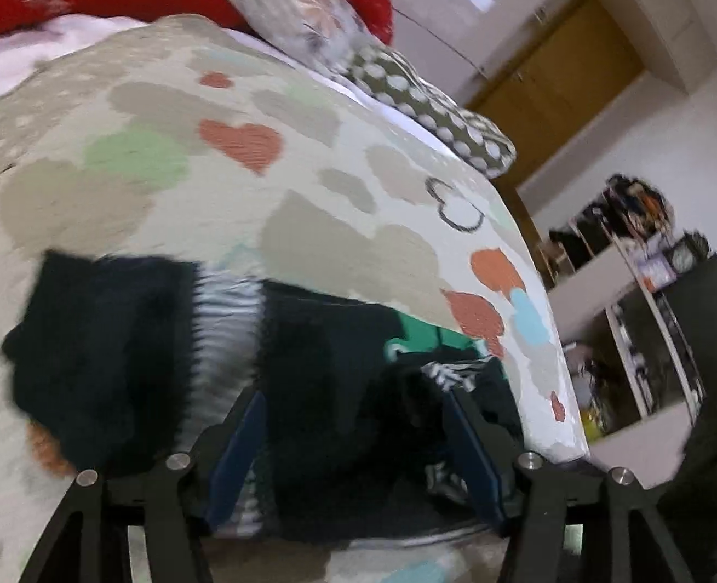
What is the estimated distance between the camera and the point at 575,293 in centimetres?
153.1

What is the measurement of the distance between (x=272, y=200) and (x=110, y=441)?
0.22 meters

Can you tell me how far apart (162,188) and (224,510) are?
231 mm

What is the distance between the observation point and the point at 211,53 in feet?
1.22

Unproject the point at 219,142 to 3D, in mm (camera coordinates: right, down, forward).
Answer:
(-132, -145, 282)

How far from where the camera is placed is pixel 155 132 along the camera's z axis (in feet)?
0.79

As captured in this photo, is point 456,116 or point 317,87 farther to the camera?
point 456,116

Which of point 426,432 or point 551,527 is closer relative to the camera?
point 551,527

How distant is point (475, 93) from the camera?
235.4cm

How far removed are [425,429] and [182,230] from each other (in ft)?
0.68

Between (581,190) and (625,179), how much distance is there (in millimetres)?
733

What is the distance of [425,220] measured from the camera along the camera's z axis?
1.353 feet

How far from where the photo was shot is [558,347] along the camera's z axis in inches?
17.85

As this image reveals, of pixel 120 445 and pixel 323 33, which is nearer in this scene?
pixel 120 445

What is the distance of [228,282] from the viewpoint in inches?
7.13

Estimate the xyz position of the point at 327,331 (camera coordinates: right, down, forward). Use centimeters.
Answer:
(-1.9, 2.4, 20.5)

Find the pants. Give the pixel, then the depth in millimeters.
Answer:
(325,375), 187 millimeters

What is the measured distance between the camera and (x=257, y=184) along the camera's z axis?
0.907 feet
